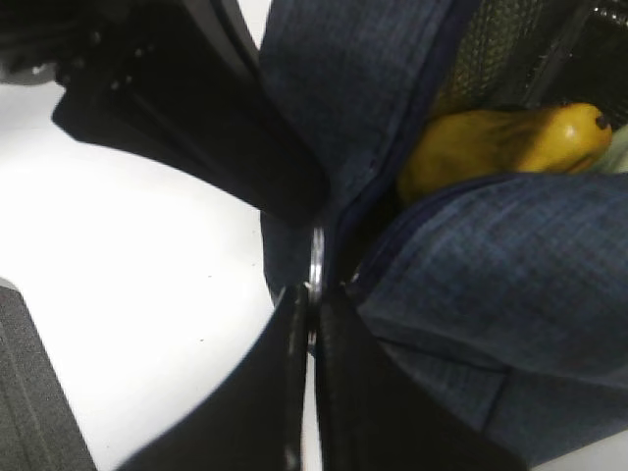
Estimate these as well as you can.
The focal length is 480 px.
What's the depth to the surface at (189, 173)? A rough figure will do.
From the viewpoint of this photo, the surface at (189, 173) is 0.14 m away.
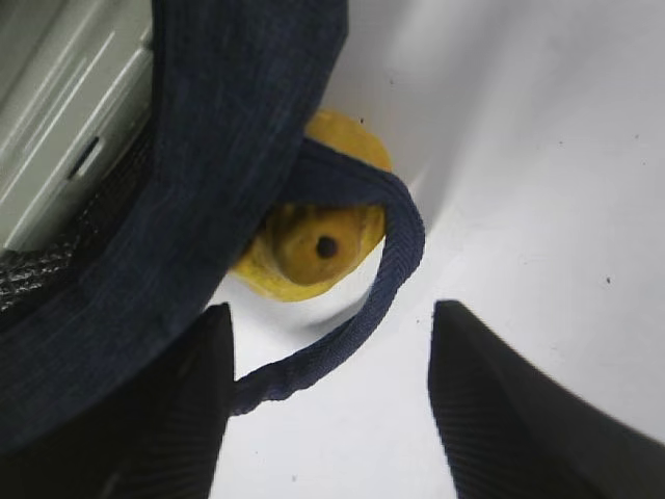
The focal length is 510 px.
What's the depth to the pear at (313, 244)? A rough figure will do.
From the viewpoint of this photo, the pear at (313, 244) is 0.14 m away.
